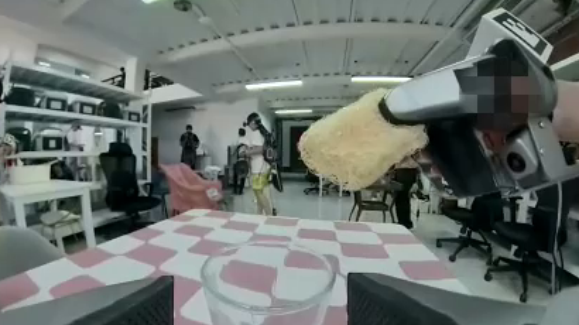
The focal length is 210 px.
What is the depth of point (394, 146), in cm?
12.9
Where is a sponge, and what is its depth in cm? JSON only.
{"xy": [353, 144], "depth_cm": 12.9}
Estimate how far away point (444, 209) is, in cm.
193.2
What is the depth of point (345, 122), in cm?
13.1
